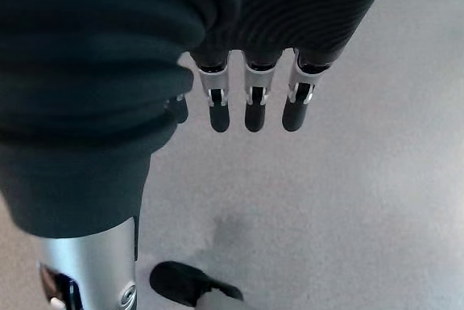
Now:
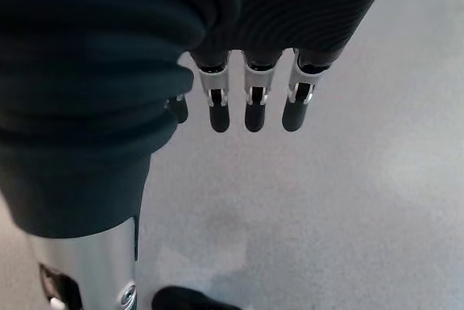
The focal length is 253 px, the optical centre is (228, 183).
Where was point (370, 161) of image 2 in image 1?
[378, 166]
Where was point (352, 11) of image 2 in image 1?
on the gripper
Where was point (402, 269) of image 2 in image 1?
[395, 271]
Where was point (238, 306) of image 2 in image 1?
[236, 287]
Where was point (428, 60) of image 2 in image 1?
[443, 78]
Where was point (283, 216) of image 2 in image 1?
[289, 207]
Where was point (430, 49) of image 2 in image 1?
[446, 68]
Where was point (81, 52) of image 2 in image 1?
on the gripper
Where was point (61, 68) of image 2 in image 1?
on the gripper
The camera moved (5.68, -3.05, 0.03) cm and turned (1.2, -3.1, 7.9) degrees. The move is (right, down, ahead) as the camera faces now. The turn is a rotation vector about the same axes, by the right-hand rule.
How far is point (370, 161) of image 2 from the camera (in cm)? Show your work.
In image 1: (378, 166)
Lens distortion: small
Corrected for the turn = (378, 166) rotated by (-1.2, 3.1, -7.9) degrees = (393, 149)
Shift in x = 393 - 370 = 23 px
Pixels from centre = 393 - 228 = 165 px
Depth = (focal length * move right - pixels from centre * move ahead) / shift = (253 * 5.68 - 165 * 0.03) / 23 = (1437.04 - 4.95) / 23 = 1432.09 / 23 = 62.3 cm
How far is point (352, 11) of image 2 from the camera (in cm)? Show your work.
In image 1: it moves with the camera, so can't triangulate
Depth by eye ≈ 8.0 cm
